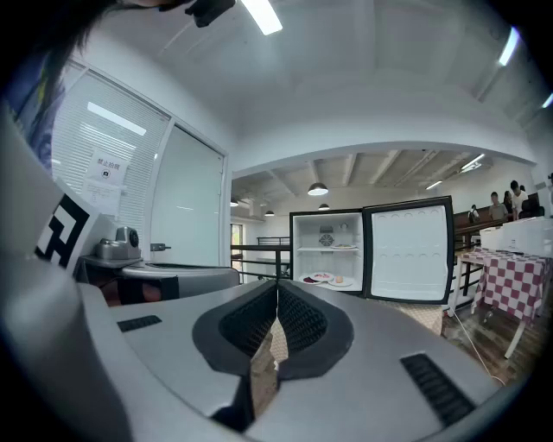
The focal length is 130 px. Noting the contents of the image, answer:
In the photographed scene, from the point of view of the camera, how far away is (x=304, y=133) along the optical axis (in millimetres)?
1657

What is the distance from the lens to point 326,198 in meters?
5.173

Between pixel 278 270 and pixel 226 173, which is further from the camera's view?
pixel 226 173

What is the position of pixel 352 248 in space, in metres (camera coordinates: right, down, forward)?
(0.413, 0.168, 0.658)

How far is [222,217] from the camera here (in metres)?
1.789

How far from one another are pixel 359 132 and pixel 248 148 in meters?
1.680

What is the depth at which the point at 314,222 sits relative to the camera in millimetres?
906

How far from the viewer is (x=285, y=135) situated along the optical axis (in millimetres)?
1774

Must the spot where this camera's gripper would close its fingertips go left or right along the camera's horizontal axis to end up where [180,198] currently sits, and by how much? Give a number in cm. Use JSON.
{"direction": "left", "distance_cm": 109.3}

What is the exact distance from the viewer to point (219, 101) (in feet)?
5.622

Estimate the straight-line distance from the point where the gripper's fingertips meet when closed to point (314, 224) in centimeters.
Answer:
84.4

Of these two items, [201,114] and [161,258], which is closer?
[161,258]

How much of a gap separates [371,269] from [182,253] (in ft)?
5.488

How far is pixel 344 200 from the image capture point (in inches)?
193.99

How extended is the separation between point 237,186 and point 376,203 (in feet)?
17.519

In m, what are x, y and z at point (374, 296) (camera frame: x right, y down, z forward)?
(0.462, 0.375, 0.483)

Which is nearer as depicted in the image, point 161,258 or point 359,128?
point 161,258

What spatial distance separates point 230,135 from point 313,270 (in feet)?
7.883

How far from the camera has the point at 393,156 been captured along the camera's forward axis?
8.977 ft

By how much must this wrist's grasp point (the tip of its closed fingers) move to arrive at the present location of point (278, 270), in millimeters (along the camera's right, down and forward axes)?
(21, 622, 1492)

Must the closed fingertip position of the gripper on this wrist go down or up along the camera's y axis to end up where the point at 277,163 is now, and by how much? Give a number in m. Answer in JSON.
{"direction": "up", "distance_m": 0.844}

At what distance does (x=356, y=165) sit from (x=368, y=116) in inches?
106.65

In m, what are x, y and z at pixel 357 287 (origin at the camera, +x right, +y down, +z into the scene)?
(0.428, 0.377, 0.590)

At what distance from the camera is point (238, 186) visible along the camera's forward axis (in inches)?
176.60

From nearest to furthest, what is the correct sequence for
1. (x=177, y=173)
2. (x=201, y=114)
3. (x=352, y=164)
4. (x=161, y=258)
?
(x=161, y=258)
(x=177, y=173)
(x=201, y=114)
(x=352, y=164)

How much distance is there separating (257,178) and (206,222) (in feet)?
9.888

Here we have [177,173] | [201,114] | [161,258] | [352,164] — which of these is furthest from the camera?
[352,164]
